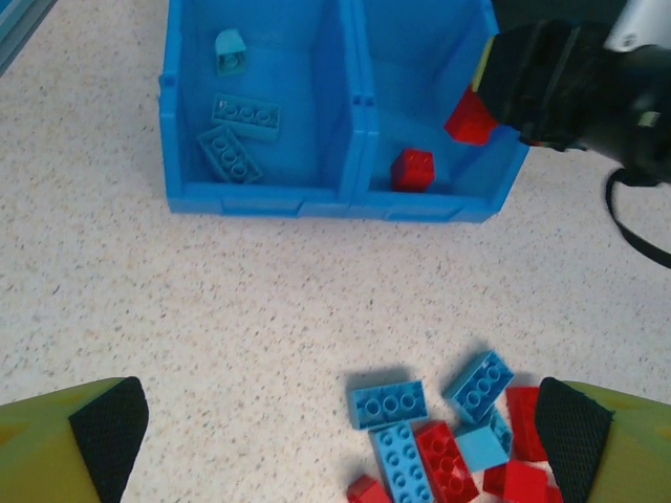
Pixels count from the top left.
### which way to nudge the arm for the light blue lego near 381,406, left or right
right

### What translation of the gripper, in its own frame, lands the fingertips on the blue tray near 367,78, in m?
0.020 to the right, 0.047 up, 0.298 forward

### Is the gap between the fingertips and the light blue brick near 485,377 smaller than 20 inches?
yes

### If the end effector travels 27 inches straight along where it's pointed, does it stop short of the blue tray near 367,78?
no

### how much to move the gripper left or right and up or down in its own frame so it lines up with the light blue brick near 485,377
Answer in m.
0.133 to the right, 0.201 down

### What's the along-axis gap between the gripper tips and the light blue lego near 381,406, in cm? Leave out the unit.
17.9

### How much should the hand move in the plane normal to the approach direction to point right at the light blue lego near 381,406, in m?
0.034 to the right, 0.199 down

